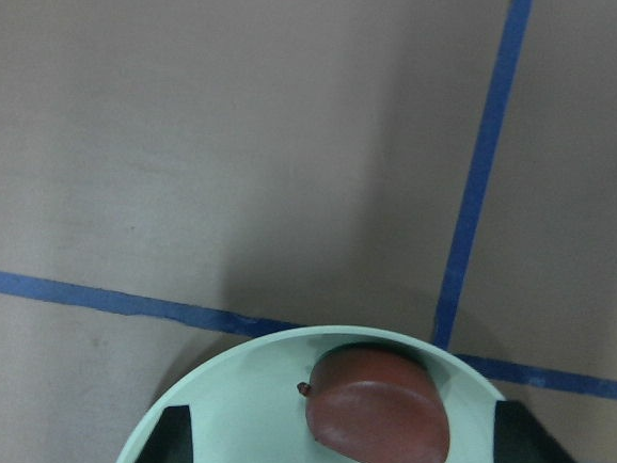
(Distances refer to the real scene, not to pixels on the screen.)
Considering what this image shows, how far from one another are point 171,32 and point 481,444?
0.233 meters

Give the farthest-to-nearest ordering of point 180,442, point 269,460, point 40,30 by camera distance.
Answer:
1. point 269,460
2. point 40,30
3. point 180,442

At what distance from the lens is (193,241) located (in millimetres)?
222

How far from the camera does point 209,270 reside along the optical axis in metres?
0.224

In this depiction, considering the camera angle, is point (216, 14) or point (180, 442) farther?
point (216, 14)

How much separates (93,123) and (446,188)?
0.159 meters

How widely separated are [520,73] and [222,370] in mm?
187

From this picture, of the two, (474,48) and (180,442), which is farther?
(474,48)

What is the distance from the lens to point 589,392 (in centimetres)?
24.7

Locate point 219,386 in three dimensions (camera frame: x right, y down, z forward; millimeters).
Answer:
(-40, 70, 220)

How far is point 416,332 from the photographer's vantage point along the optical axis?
0.236 meters

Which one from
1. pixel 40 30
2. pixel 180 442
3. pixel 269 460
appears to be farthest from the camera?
pixel 269 460

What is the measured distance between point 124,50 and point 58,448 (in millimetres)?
184

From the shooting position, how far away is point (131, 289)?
0.731 feet

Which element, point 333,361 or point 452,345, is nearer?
point 333,361

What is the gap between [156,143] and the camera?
0.216 meters

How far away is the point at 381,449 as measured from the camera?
19.9 cm

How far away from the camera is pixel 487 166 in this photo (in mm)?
229

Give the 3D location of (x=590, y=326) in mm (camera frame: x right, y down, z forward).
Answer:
(138, 47, 243)

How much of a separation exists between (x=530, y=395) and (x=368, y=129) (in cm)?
15.3

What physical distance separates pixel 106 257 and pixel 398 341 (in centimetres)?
13.5

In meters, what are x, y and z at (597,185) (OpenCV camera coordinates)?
(0.135, -0.022, 0.235)

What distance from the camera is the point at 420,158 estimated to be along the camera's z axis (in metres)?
0.226
